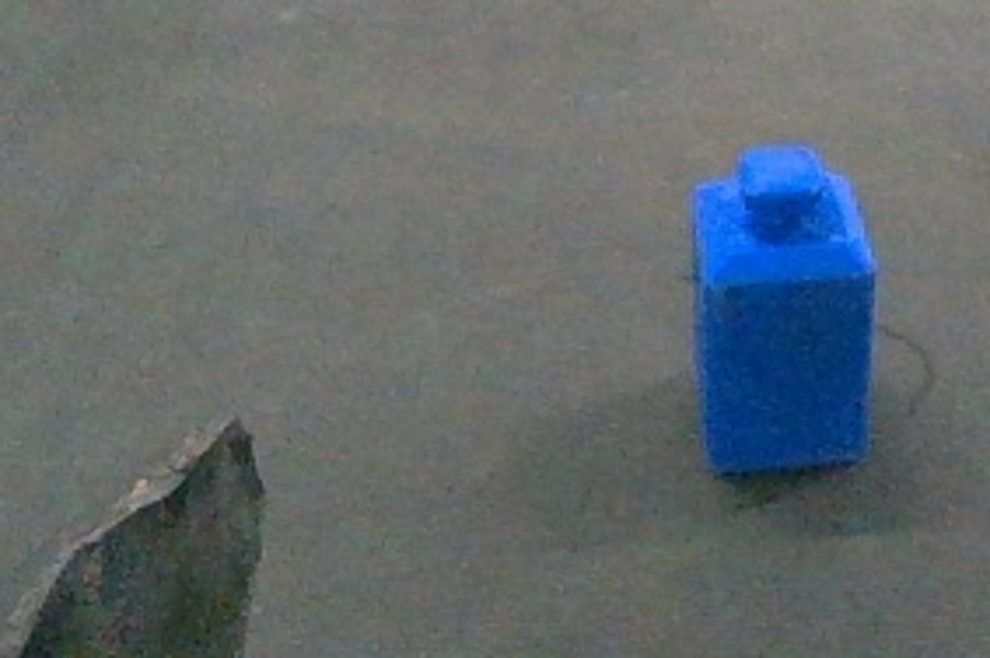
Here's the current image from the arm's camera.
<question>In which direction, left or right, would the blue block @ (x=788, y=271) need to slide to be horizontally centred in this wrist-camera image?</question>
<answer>Left</answer>
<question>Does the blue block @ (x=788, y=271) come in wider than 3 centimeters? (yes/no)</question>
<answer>Yes</answer>
